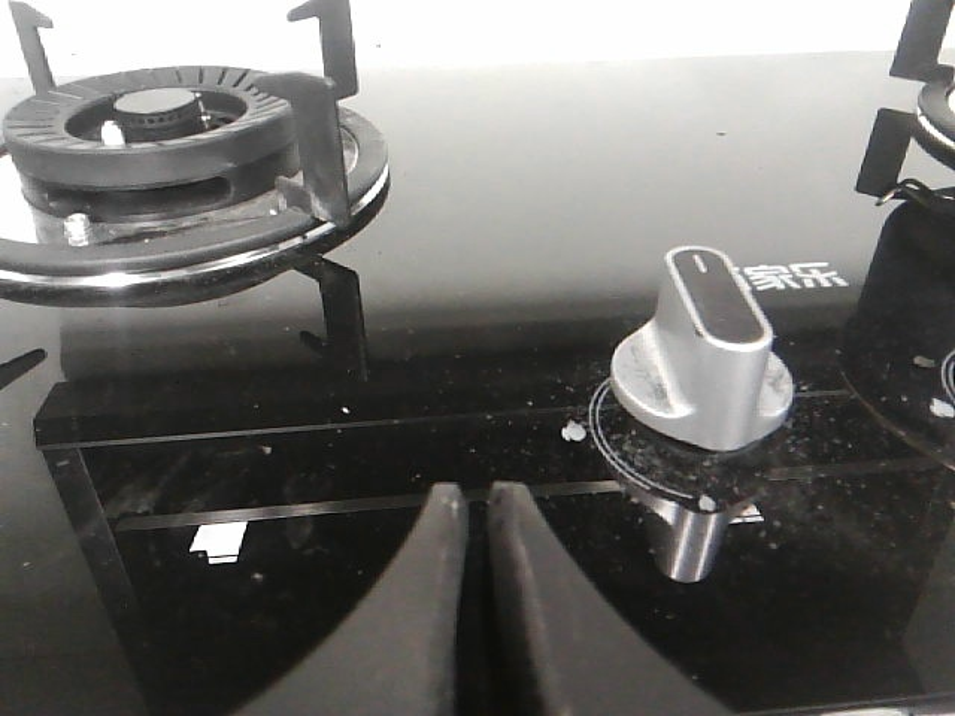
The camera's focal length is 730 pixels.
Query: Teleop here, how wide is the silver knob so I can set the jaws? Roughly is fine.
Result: roughly 4 cm
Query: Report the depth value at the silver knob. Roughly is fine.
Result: roughly 16 cm
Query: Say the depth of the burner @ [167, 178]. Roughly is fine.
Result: roughly 27 cm
